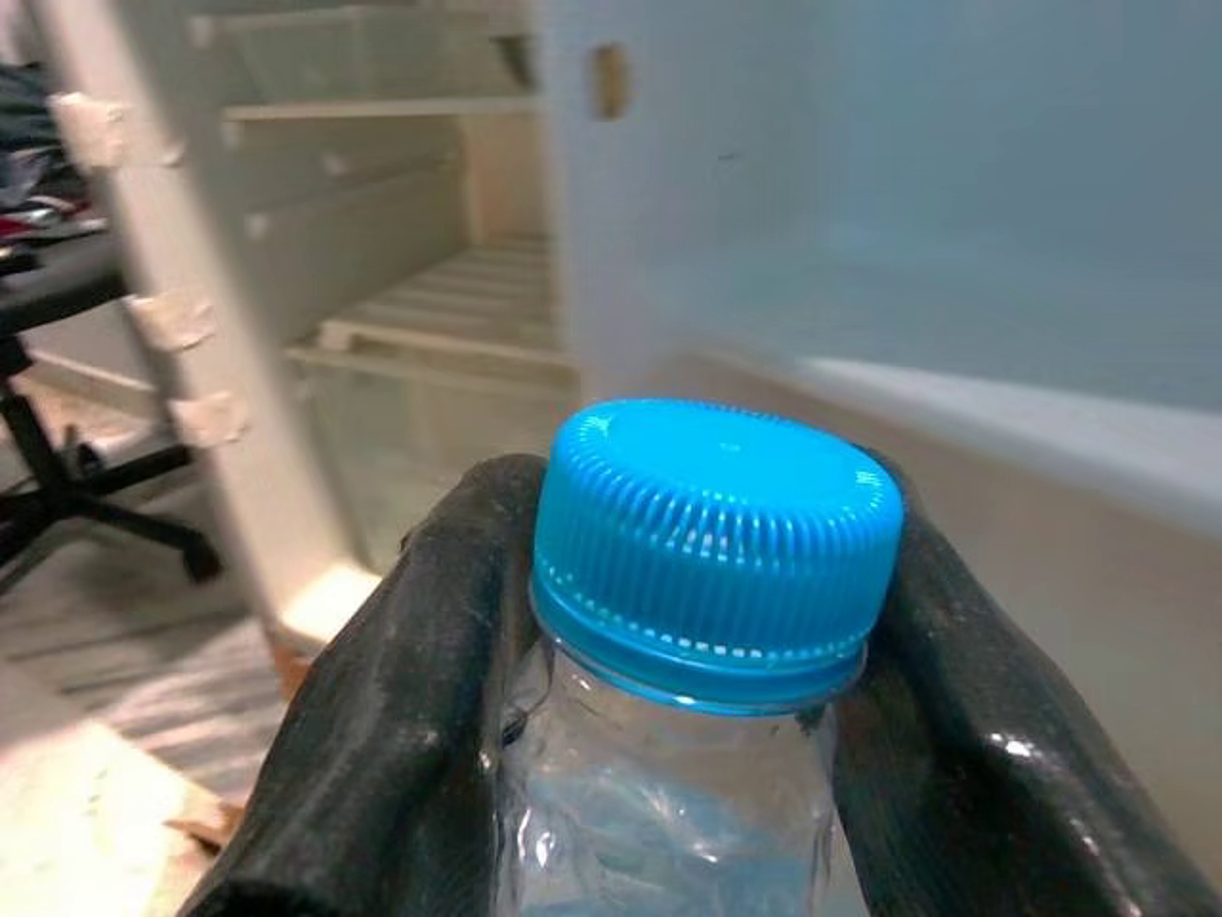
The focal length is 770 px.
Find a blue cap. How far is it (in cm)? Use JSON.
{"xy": [718, 543], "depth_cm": 5.9}
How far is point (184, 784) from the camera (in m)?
0.83
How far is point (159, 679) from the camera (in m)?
0.97
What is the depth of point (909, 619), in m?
0.07
